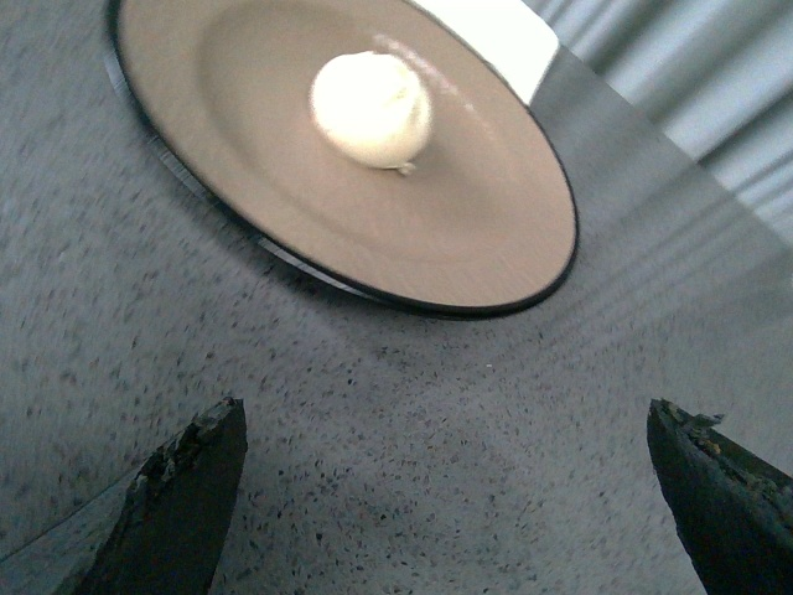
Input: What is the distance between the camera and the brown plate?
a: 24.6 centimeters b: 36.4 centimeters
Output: a
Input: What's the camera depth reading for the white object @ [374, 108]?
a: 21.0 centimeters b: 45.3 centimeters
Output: a
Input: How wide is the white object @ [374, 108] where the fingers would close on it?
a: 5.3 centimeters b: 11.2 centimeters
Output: a
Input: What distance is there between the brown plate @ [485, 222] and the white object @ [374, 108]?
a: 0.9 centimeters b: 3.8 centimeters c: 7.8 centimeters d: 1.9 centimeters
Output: c
